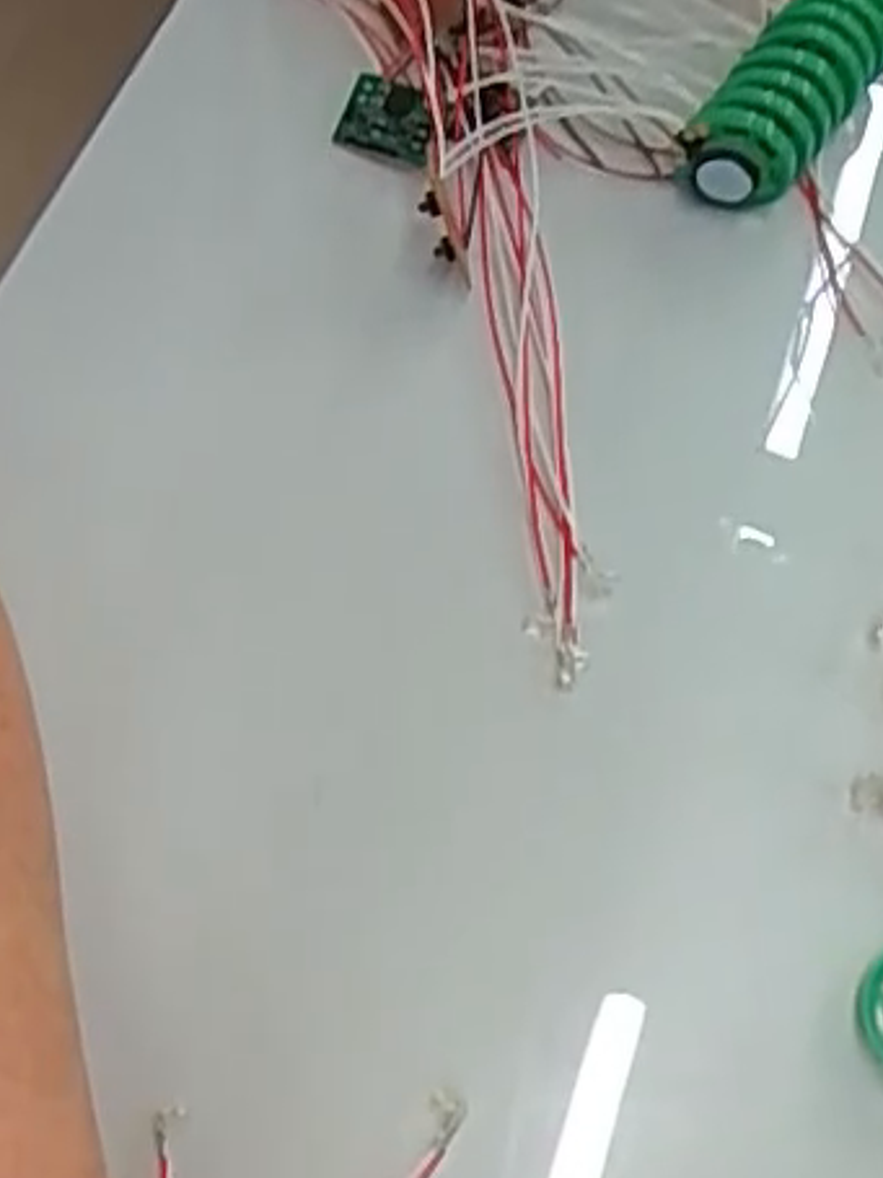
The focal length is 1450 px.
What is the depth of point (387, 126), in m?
0.358
